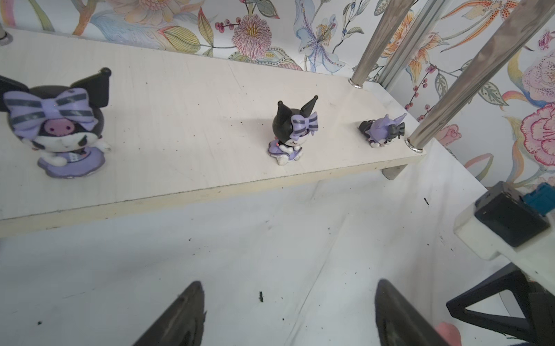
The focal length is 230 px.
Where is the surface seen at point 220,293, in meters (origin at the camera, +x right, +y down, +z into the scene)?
(-0.047, 0.094, 0.204)

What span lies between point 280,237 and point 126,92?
0.650 feet

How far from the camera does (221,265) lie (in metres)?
0.218

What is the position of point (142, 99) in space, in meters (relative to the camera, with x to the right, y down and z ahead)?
(-0.124, -0.064, 0.220)

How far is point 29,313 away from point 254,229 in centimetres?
16.3

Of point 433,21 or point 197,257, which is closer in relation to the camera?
point 197,257

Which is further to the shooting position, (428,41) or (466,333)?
(428,41)

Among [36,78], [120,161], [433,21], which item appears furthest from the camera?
[433,21]

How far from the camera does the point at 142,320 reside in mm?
177

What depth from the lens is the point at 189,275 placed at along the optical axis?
204 millimetres

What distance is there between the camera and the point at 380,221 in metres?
0.319

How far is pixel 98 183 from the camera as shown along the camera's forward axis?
0.523ft

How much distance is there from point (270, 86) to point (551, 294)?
32.5 cm

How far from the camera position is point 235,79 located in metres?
0.296

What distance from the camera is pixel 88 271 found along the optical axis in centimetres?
18.5

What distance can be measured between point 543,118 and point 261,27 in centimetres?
62.5

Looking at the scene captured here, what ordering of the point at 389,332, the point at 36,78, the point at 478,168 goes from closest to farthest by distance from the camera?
1. the point at 389,332
2. the point at 36,78
3. the point at 478,168

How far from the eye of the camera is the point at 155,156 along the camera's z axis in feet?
0.612

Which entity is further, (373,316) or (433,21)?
(433,21)

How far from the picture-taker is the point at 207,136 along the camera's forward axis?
0.218 metres

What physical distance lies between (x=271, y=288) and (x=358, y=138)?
0.203 meters

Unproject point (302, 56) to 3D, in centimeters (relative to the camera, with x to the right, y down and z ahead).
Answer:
(6.6, -28.3, 58.3)
